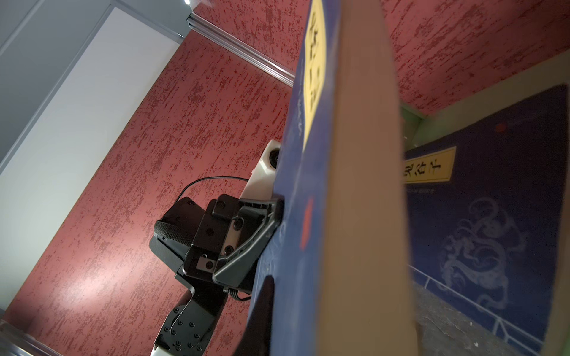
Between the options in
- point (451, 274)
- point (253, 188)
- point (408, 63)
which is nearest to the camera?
point (451, 274)

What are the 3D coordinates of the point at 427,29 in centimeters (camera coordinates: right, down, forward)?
(26.9, -24.8, 36.6)

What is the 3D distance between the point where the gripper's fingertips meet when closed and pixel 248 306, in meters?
0.611

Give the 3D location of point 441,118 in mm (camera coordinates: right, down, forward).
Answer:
(207, -67, 258)

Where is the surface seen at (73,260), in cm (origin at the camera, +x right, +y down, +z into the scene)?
(-60.8, 23.6, 58.2)

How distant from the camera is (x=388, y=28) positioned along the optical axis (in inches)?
15.69

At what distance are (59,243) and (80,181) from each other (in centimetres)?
17.3

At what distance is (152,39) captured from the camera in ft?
2.236

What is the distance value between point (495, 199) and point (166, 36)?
0.900 metres

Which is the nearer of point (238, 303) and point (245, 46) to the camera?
point (238, 303)

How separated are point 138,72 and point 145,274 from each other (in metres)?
0.604

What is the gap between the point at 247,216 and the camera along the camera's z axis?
169mm

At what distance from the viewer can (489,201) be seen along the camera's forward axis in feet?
0.428

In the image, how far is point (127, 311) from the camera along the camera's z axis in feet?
1.904

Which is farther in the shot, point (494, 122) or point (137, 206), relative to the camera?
point (137, 206)

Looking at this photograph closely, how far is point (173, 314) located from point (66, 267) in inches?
24.32

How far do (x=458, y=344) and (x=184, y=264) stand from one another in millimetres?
502

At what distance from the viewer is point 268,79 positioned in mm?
697

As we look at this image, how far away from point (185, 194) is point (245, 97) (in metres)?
0.357

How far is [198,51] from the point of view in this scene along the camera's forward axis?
68.6 centimetres

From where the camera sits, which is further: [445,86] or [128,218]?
[128,218]

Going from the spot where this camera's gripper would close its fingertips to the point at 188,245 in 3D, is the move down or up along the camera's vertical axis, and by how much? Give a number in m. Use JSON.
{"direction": "down", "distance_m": 0.025}

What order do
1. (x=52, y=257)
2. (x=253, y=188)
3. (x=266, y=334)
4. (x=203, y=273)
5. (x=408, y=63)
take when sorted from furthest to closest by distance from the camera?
(x=52, y=257)
(x=408, y=63)
(x=253, y=188)
(x=203, y=273)
(x=266, y=334)

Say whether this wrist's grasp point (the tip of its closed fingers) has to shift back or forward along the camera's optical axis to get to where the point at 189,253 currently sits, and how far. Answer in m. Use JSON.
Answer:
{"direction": "forward", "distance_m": 0.072}

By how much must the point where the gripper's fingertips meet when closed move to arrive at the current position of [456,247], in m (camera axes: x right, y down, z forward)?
(0.123, -0.002, 0.045)

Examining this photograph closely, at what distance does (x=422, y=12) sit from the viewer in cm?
34.6

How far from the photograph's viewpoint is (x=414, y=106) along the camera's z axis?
54.5cm
